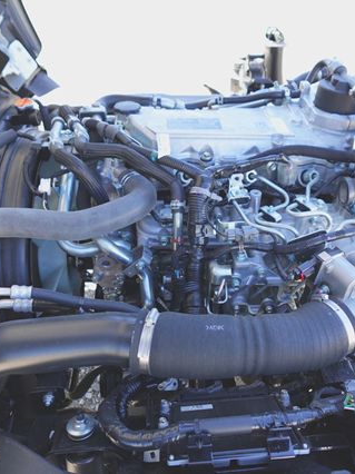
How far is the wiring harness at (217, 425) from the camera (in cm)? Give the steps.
Edges: (123, 382), (337, 411)
Actual size ≈ 31.7 cm
Size in pixels = √((337 − 123)² + (411 − 382)²) = 216 px
Focal length ≈ 400 px
Depth = focal length × actual size / size in pixels = 400 × 31.7 / 216 = 58.7 cm
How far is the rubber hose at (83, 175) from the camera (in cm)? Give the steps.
Edges: (58, 147), (107, 201)
Actual size ≈ 12.7 cm
Size in pixels = √((107 − 58)² + (201 − 147)²) = 73 px
Depth = focal length × actual size / size in pixels = 400 × 12.7 / 73 = 69.6 cm
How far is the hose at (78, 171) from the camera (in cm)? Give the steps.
Edges: (54, 147), (106, 202)
Actual size ≈ 13.2 cm
Size in pixels = √((106 − 54)² + (202 − 147)²) = 76 px
Depth = focal length × actual size / size in pixels = 400 × 13.2 / 76 = 69.5 cm
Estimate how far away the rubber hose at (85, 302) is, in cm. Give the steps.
Edges: (31, 293), (138, 311)
Actual size ≈ 16.5 cm
Size in pixels = √((138 − 31)² + (311 − 293)²) = 109 px
Depth = focal length × actual size / size in pixels = 400 × 16.5 / 109 = 60.6 cm
